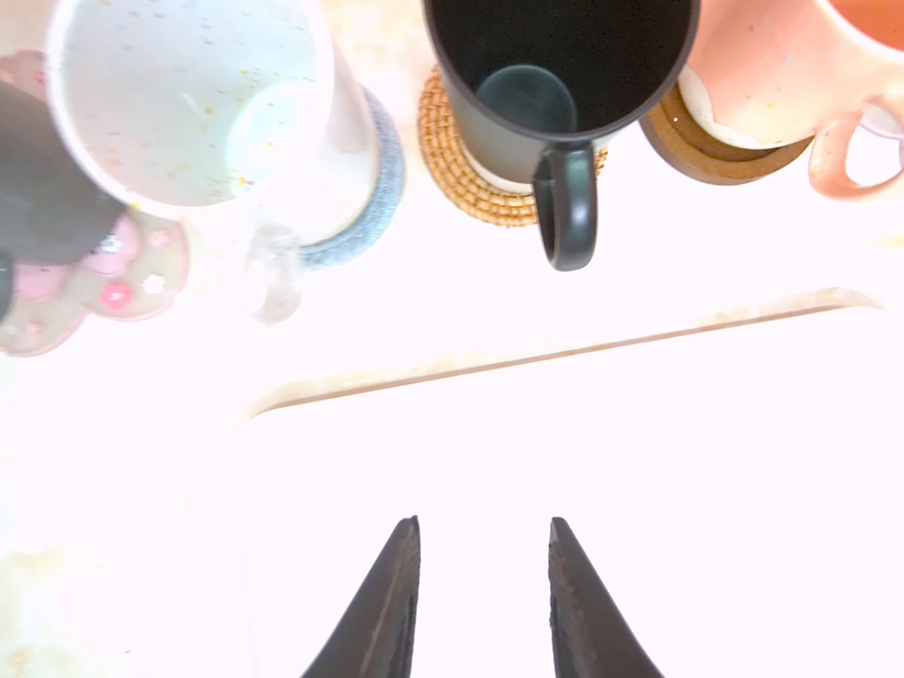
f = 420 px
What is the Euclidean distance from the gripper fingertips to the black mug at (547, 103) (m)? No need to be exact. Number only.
0.20

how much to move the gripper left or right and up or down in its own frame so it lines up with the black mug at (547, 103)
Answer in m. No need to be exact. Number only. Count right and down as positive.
(0.03, -0.08)

